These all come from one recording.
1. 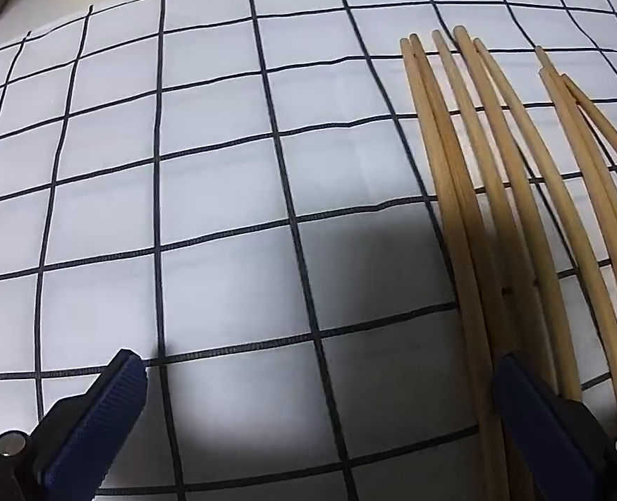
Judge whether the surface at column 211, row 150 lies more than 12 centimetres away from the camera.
Yes
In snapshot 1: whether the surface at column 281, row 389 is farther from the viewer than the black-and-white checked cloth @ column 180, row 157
No
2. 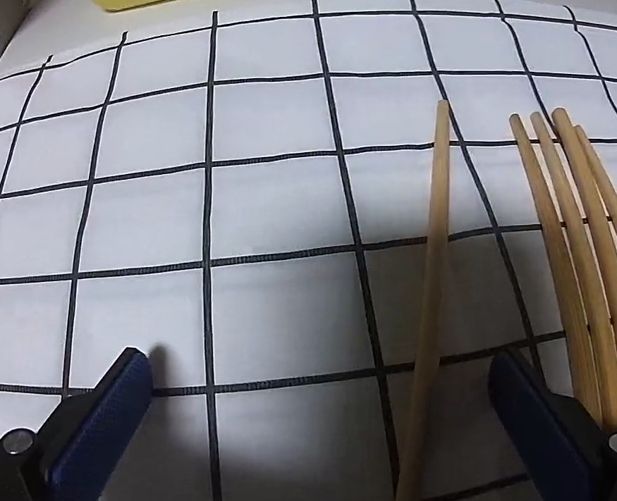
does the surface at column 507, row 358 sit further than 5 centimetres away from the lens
Yes
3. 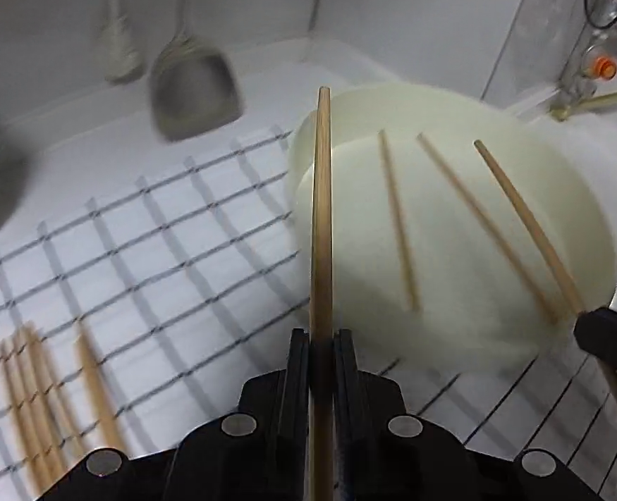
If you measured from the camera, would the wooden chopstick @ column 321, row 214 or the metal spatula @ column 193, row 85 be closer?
That would be the wooden chopstick.
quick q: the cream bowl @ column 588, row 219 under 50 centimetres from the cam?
Yes
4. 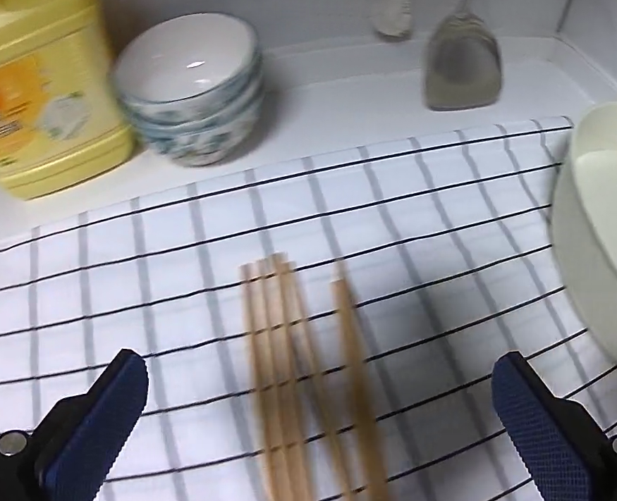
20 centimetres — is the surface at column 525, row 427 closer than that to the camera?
Yes
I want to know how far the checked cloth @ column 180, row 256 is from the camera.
Maybe 30.7 centimetres.
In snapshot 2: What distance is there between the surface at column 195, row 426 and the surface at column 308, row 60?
I get 14.4 centimetres.
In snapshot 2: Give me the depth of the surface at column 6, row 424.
The surface at column 6, row 424 sits about 10.4 centimetres away.
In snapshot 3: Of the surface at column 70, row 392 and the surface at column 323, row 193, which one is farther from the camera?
The surface at column 70, row 392 is further.
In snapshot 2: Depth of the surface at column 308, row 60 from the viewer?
Depth: 16.8 centimetres.
